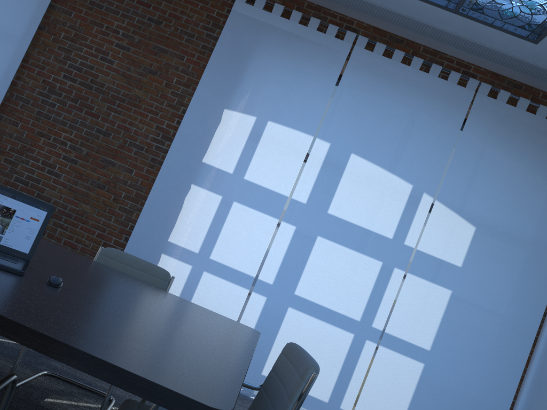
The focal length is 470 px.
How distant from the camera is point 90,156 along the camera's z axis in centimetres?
491

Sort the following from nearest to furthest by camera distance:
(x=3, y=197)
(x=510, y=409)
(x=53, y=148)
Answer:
(x=3, y=197) → (x=510, y=409) → (x=53, y=148)

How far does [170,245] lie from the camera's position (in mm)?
4721

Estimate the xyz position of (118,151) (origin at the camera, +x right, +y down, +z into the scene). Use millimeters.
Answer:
(-1609, -747, 4908)

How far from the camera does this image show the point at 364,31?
503 cm

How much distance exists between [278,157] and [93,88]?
2.10 meters

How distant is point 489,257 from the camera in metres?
4.65

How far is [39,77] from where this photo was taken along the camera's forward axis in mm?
5008

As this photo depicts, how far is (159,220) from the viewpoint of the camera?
187 inches

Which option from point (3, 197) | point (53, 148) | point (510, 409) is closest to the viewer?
point (3, 197)

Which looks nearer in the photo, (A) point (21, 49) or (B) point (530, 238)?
(B) point (530, 238)

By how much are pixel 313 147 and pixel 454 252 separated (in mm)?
1746

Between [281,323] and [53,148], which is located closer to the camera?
[281,323]

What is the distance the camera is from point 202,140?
4824 mm

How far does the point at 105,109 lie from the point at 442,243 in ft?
12.2

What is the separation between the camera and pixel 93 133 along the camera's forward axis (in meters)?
4.93

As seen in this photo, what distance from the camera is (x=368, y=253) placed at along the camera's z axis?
15.3 feet

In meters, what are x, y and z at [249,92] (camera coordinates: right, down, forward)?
(-0.25, -1.36, 4.87)

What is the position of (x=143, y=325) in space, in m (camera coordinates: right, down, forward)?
(-0.51, 0.40, 1.85)

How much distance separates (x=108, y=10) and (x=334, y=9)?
2.41 metres

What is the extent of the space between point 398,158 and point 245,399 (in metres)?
2.78

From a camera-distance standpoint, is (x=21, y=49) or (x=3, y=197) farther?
(x=21, y=49)

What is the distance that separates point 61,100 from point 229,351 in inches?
158
